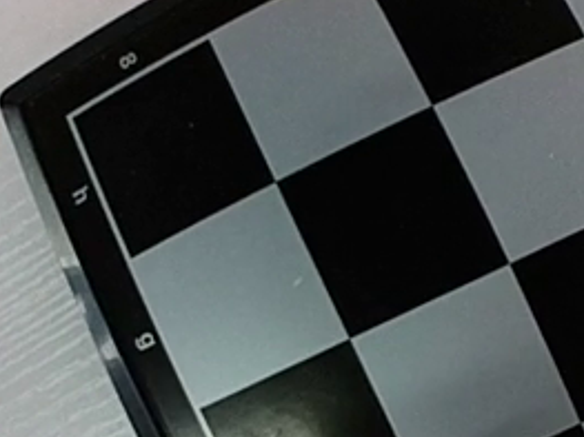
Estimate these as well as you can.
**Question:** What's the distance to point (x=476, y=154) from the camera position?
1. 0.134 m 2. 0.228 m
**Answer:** 1. 0.134 m

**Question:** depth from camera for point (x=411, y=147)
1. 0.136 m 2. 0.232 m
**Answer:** 1. 0.136 m

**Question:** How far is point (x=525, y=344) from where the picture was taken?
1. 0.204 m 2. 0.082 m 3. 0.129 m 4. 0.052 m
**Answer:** 3. 0.129 m

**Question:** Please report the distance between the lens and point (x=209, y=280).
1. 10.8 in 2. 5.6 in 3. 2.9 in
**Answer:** 2. 5.6 in

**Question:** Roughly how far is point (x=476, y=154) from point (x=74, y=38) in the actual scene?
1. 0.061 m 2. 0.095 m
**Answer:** 2. 0.095 m

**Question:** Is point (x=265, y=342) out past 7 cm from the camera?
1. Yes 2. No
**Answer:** 1. Yes

